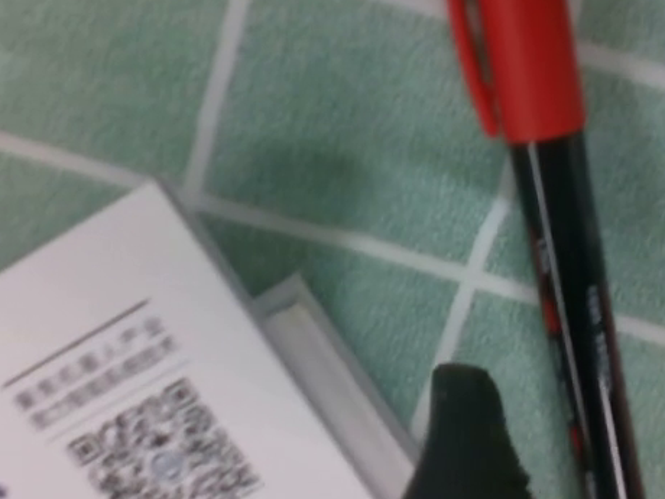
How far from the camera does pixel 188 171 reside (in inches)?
5.19

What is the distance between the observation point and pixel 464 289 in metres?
0.136

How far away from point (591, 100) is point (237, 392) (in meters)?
0.067

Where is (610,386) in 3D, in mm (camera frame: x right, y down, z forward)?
(41, 20, 129)

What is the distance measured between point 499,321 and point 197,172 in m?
0.052

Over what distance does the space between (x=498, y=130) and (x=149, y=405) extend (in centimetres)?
6.4

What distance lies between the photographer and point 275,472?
12.3cm

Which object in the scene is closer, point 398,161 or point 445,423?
point 445,423

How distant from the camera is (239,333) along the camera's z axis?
118 mm

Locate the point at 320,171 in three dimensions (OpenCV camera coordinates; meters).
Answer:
(-0.002, -0.012, 0.132)

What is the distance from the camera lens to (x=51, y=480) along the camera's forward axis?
0.403 feet

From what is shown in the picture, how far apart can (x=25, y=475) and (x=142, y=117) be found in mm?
53

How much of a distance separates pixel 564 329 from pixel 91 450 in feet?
0.227

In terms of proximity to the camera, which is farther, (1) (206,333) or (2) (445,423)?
(1) (206,333)

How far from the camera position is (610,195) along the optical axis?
5.23 inches

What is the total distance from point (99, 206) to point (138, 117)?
1.5cm

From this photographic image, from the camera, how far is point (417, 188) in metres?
0.132

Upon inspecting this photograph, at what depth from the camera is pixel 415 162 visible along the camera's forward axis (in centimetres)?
13.2

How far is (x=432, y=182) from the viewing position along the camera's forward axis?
0.132 m

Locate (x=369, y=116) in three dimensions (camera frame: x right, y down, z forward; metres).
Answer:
(0.006, -0.020, 0.131)
